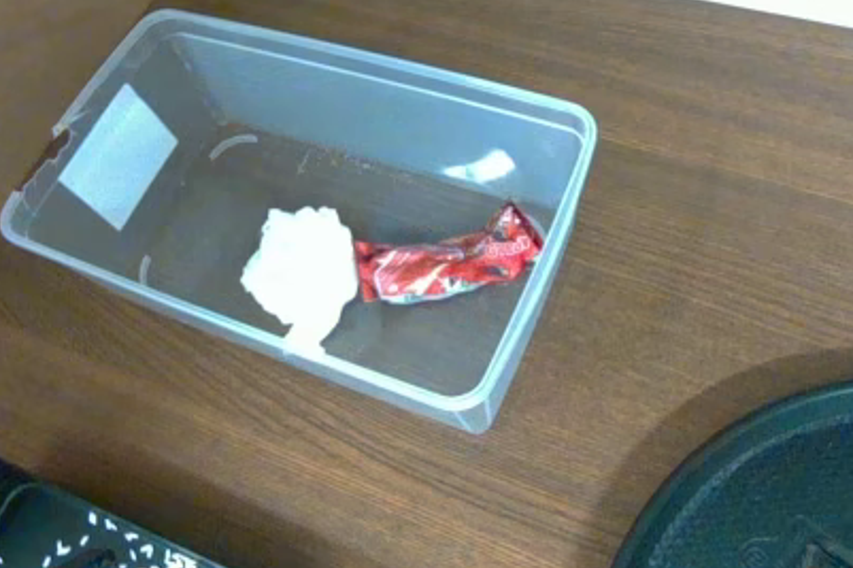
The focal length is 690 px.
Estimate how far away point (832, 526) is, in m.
0.367
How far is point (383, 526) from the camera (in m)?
0.402
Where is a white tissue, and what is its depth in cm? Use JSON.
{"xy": [298, 279], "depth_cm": 44.4}
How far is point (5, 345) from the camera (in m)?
0.487
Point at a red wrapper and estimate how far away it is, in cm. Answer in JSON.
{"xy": [435, 271], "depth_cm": 43.0}
